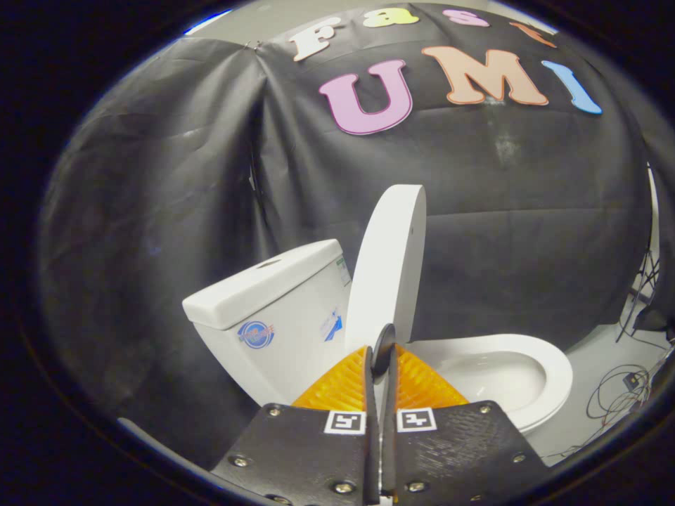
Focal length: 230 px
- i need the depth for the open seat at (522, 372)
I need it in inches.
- It's roughly 11.6 in from the lens.
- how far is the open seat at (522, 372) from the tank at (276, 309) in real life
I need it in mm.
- It comes to 496 mm.
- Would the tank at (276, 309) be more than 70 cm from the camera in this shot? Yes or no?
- no
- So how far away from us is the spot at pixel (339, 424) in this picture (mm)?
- Depth: 59 mm.
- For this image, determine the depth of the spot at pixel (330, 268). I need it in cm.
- About 45.6 cm.
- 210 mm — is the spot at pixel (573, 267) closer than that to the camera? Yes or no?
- no
